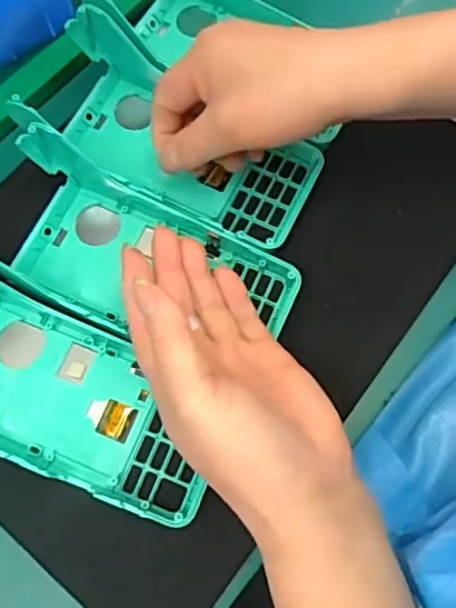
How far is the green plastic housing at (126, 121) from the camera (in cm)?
35.4
